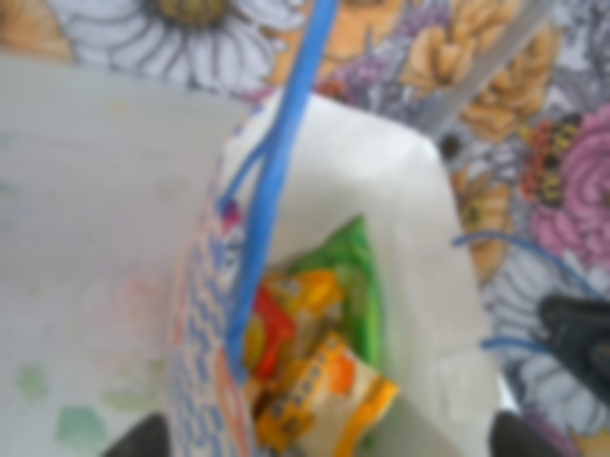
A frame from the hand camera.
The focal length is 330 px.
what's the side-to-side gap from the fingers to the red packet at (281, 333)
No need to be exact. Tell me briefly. My estimate is 4 cm left.
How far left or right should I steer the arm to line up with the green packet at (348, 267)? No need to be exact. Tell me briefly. 2 cm right.
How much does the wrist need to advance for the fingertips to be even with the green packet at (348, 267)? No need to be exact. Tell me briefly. 26 cm or so.
